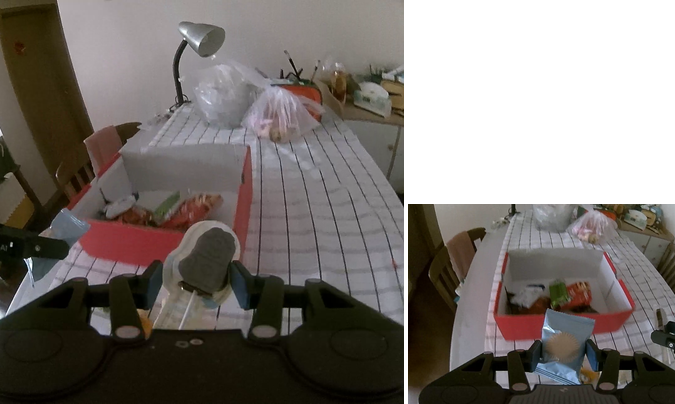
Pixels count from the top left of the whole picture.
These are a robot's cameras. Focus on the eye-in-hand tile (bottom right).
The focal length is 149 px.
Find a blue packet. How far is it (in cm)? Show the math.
Pixel: (565, 344)
Edges: (556, 380), (571, 314)
Apparent span = √((571 - 556)² + (380 - 314)²) = 68 px
Physical span ≈ 7.1 cm
Depth = focal length × physical span / apparent span = 149 × 7.1 / 68 = 15.6 cm
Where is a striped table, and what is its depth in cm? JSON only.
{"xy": [634, 286], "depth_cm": 48.8}
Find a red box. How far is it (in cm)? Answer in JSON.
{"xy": [527, 327], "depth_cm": 27.8}
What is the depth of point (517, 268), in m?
0.409
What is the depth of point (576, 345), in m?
0.144
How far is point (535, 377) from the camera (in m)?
0.284
